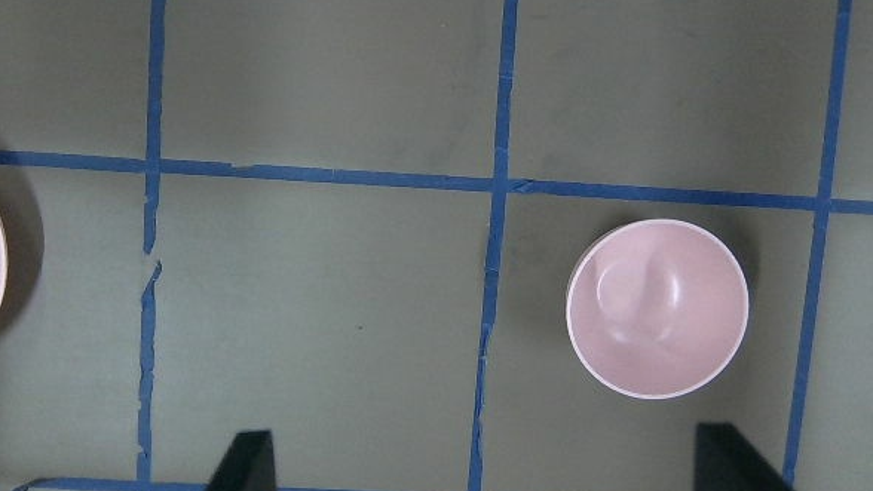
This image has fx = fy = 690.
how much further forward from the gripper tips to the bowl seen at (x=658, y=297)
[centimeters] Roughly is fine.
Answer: 34cm in the pointing direction.
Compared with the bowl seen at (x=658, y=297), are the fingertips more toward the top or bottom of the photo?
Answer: The fingertips are closer to the bottom edge than the bowl seen at (x=658, y=297).
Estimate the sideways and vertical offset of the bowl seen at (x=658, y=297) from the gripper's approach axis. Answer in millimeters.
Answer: Move the gripper 152mm to the right and 52mm down.
